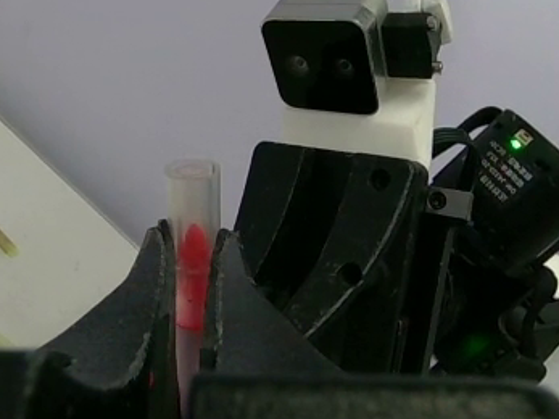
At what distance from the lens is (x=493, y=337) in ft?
1.05

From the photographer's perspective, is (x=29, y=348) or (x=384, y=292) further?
(x=29, y=348)

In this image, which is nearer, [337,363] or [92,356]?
[92,356]

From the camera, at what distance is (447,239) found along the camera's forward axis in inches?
8.55

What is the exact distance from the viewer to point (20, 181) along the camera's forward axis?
0.76 meters

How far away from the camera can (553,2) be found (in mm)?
719

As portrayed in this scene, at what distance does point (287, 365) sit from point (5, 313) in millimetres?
578

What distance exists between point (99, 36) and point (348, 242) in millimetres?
746

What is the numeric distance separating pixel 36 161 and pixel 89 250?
0.529 ft

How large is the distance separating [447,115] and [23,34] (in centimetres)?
59.6

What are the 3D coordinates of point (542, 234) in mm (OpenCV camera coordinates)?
(110, 10, 276)

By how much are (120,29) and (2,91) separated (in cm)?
21.4

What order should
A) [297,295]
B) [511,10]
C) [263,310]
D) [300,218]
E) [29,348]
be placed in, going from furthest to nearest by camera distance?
[511,10], [29,348], [300,218], [297,295], [263,310]

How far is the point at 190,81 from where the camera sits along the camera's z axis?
830mm

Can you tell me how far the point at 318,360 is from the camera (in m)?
0.08

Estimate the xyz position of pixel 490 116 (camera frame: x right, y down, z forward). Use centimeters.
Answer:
(9.7, -4.3, 29.7)

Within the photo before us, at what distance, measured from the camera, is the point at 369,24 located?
211 mm

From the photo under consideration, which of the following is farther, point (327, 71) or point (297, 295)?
point (327, 71)

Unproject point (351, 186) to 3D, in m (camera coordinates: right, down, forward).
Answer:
(0.023, -0.008, 0.206)

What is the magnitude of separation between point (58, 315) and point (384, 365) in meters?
0.51

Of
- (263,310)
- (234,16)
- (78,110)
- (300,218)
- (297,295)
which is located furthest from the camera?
(78,110)

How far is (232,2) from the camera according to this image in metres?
0.80

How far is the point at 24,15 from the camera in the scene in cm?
86.3
